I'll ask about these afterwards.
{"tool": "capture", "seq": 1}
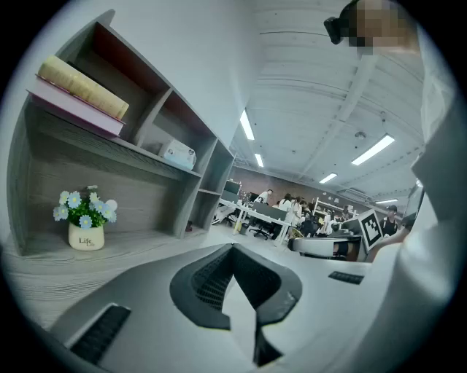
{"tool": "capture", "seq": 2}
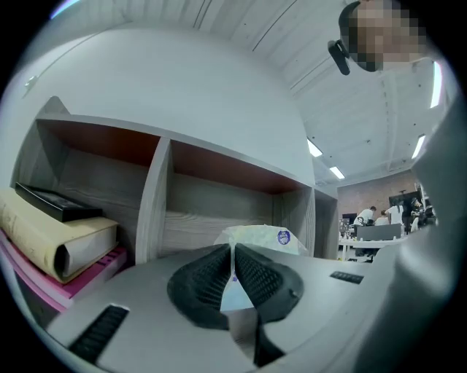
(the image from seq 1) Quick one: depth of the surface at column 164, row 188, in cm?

Around 48.2 cm.

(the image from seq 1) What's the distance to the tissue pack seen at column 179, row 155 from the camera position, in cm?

Around 39.9 cm.

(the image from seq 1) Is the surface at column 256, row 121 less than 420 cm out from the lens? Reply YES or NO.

YES.

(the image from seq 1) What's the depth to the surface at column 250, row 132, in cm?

Around 246.0 cm.

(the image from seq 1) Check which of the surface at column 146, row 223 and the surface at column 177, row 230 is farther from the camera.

The surface at column 177, row 230.

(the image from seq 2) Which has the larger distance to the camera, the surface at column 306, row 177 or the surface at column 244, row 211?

The surface at column 306, row 177.

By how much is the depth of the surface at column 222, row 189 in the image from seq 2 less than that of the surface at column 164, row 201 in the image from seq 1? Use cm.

22.9 cm.

